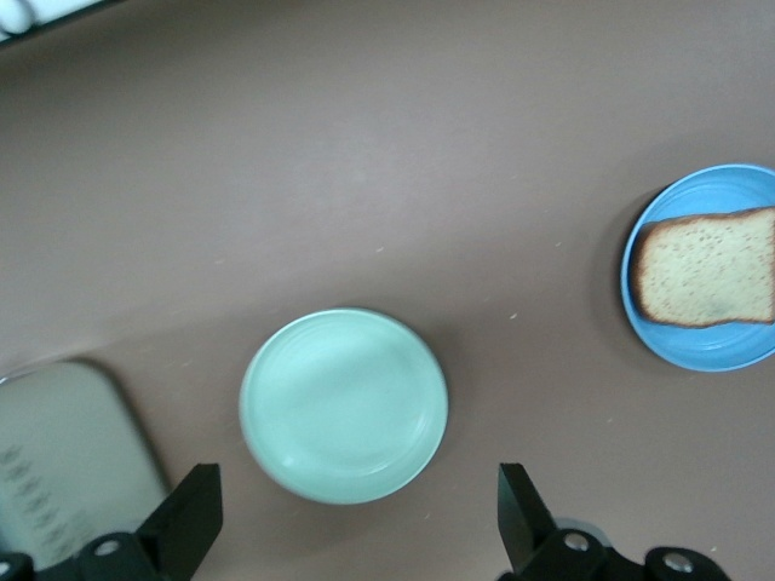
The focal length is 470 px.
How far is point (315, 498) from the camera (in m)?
0.472
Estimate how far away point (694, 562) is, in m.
0.093
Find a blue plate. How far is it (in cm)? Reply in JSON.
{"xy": [739, 187], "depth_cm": 44.8}
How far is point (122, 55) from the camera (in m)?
0.424
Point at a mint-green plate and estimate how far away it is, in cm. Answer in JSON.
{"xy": [343, 400], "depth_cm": 47.4}
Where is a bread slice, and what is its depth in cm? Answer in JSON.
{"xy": [704, 269], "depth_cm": 44.1}
